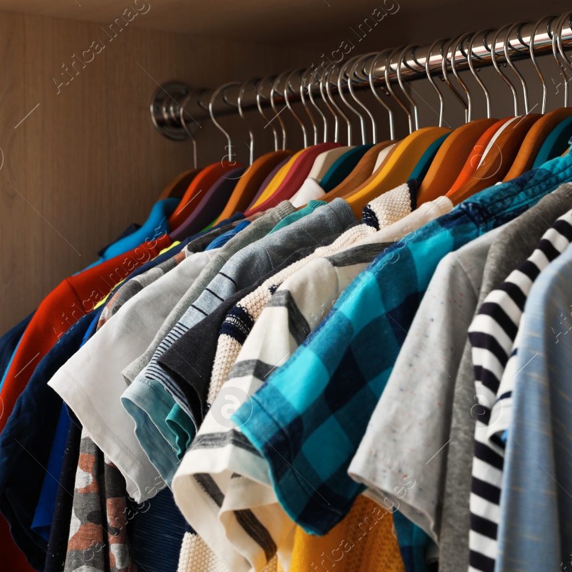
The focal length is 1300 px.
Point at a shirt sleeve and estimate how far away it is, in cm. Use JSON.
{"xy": [419, 404], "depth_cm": 105.5}
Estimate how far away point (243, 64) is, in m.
1.86
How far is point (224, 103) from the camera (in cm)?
172.2
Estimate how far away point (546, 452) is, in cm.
99.6
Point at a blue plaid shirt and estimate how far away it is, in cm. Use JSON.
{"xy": [369, 344], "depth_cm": 110.3}
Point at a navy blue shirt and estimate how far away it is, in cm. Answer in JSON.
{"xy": [28, 448], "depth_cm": 133.9}
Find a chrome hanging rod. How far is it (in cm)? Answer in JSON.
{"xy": [416, 66], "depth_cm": 152.5}
